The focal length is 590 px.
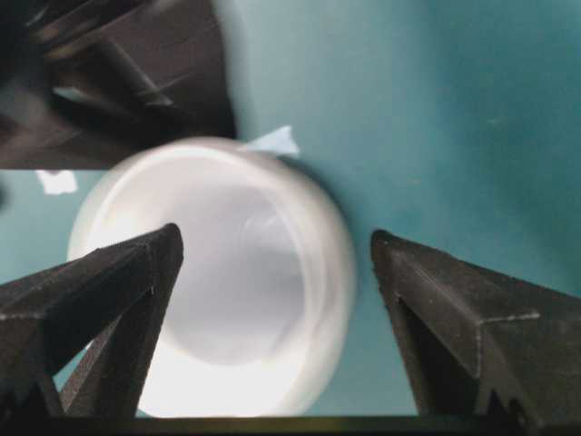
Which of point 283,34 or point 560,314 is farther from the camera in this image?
point 283,34

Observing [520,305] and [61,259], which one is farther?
[61,259]

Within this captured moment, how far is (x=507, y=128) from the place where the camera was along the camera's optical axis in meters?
0.279

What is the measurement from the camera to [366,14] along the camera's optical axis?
0.952ft

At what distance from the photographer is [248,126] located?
295 millimetres

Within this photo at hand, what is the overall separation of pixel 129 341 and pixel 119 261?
0.024 m

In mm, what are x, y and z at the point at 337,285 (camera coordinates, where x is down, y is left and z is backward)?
(28, -24, -282)

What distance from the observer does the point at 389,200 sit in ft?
0.933

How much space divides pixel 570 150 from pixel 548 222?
1.38 inches

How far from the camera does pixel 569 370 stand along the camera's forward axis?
76 mm

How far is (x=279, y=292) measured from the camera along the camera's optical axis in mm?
279

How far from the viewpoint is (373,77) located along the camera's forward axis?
0.288 metres

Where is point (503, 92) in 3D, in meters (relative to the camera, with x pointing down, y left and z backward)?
(-0.064, -0.103, -0.280)

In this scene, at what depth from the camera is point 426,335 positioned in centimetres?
13.0

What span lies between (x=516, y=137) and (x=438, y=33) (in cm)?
6.2

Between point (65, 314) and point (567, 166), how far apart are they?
9.83 inches

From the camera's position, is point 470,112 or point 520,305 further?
point 470,112

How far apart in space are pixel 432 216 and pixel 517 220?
0.039 m

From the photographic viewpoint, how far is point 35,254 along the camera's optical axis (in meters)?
0.307

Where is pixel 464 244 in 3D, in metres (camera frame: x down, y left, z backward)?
(0.009, -0.084, -0.279)

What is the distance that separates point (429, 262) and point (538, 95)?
194 millimetres
